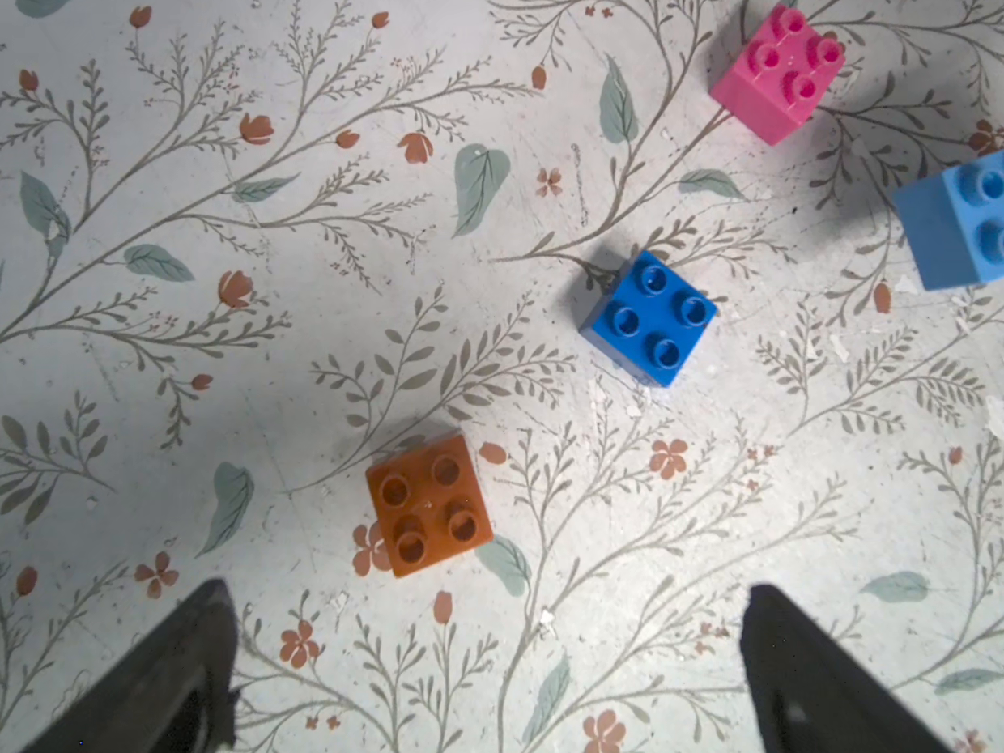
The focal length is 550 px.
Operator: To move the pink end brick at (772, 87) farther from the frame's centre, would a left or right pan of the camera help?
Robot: left
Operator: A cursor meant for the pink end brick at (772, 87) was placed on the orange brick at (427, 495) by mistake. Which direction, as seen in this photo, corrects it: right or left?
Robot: right
